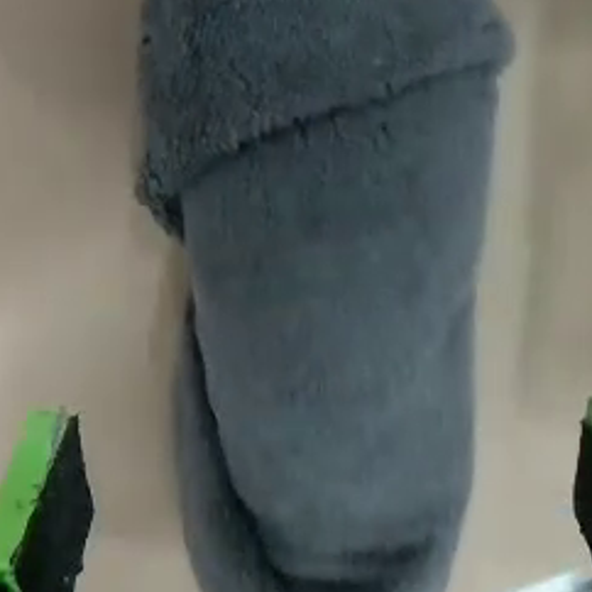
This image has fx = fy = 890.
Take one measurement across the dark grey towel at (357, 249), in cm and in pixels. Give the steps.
True size ≈ 6.5 cm
Edges: (184, 249), (480, 249)
Size in pixels = 480 - 184 = 296 px
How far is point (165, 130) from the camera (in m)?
0.182
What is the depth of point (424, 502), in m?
0.203
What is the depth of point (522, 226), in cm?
27.7
